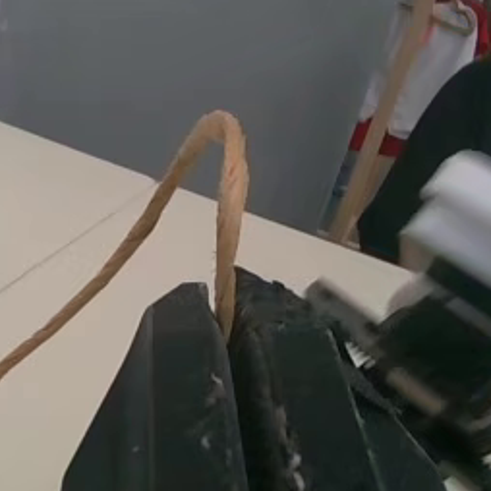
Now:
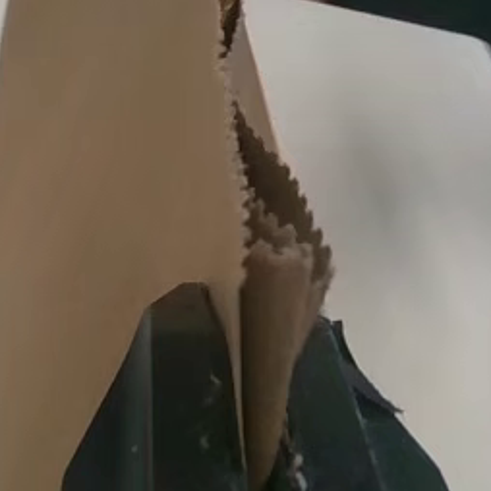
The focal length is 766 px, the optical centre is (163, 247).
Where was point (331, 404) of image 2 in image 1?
on the gripper
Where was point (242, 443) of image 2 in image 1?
on the gripper
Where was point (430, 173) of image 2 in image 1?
hidden
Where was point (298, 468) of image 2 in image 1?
on the gripper
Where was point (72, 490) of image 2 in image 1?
on the gripper
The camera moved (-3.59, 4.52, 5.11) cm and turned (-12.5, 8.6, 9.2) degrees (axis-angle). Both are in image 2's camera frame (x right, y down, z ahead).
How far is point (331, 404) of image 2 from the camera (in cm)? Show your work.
Match in image 1: it moves with the camera, so can't triangulate
Depth ≈ 6.6 cm
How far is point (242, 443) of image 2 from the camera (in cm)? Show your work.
Match in image 1: it moves with the camera, so can't triangulate
Depth ≈ 6.5 cm
